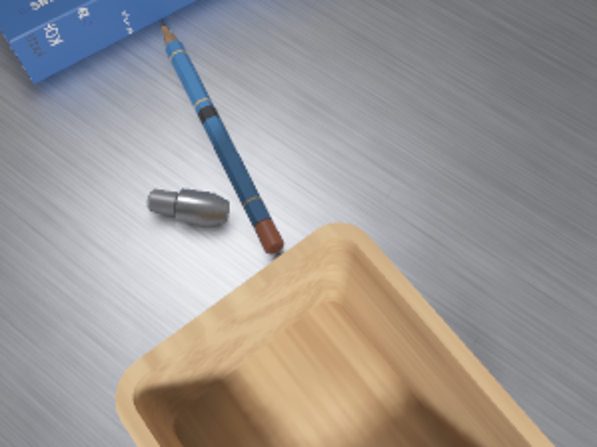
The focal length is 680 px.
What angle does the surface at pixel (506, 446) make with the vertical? Approx. 0 degrees.
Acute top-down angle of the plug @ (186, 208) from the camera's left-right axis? Approx. 10 degrees.
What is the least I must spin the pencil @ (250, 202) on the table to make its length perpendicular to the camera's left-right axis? Approx. 26 degrees.
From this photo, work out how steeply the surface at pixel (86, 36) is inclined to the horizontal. Approx. 90 degrees.
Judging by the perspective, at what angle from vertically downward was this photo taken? Approx. 23 degrees.
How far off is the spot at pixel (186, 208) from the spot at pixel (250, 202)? Approx. 28 millimeters.
